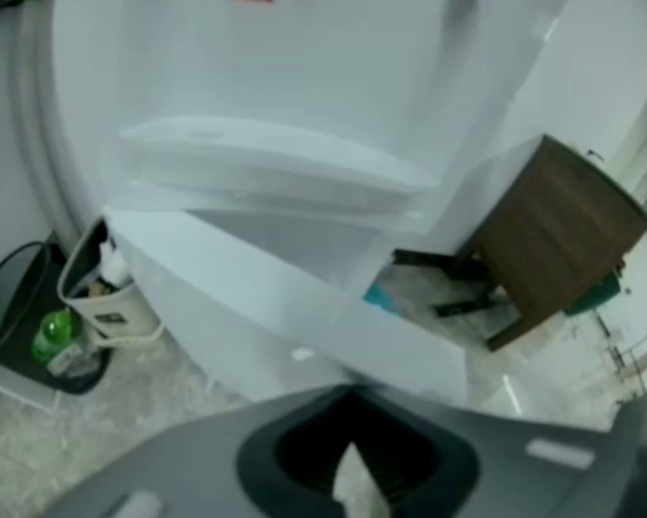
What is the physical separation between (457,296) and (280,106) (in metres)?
0.94

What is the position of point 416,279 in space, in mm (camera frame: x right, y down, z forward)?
(384, 80, 770)

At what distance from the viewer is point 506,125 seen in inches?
16.22

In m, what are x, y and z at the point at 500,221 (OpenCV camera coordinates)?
(0.691, -0.175, 0.621)

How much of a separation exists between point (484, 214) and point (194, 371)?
107.6cm

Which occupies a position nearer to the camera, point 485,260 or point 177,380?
point 177,380

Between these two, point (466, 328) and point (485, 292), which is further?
point (485, 292)

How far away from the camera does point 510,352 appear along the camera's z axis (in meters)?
0.60

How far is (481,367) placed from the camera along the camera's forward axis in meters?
0.53

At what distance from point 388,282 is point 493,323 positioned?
0.59m

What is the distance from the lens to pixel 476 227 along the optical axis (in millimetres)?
723

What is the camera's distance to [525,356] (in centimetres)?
60.3

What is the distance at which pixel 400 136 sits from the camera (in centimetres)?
15.4

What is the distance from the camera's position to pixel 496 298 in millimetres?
850

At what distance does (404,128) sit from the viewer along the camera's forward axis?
149mm

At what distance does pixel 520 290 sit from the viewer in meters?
0.52

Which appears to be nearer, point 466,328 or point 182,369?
point 182,369

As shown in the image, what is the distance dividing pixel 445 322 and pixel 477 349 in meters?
0.18

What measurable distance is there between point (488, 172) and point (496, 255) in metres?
0.33

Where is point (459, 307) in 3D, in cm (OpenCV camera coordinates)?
(57.3, 19.6, 71.6)

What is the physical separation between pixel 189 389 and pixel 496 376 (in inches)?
38.15

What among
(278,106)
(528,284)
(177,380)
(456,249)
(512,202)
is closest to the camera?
(278,106)

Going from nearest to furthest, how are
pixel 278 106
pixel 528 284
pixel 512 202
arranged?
1. pixel 278 106
2. pixel 528 284
3. pixel 512 202
